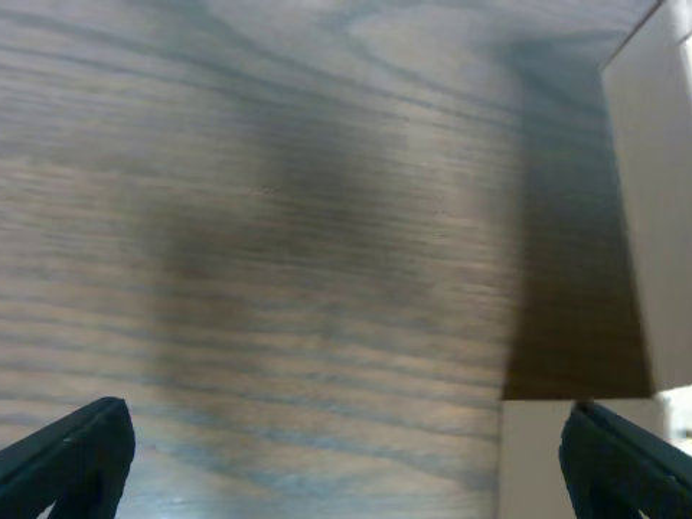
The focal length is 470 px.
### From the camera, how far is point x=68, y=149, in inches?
8.8 in

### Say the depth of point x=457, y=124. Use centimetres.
27.3 cm

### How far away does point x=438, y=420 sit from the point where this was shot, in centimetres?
22.3 cm

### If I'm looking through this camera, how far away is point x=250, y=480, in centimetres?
19.9 cm

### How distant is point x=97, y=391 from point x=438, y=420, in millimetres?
153 mm

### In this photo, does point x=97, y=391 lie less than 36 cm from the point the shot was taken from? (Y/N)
Y

